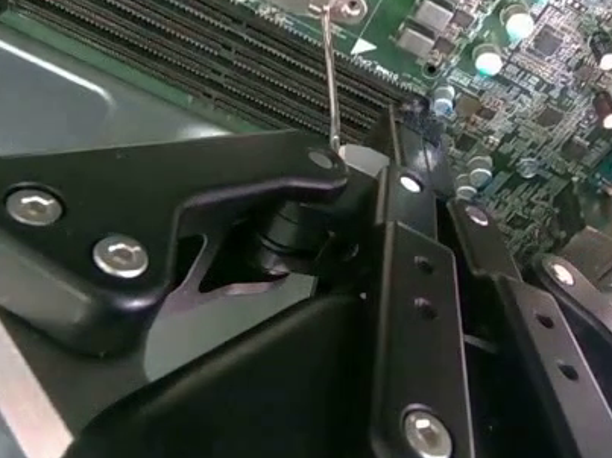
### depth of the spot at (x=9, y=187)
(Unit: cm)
7.8

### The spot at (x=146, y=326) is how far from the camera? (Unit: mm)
77

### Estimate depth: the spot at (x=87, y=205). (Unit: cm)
8.1

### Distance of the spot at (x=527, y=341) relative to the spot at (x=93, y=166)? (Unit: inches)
2.7

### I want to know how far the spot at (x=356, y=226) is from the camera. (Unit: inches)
4.5

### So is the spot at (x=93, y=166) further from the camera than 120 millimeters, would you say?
nope

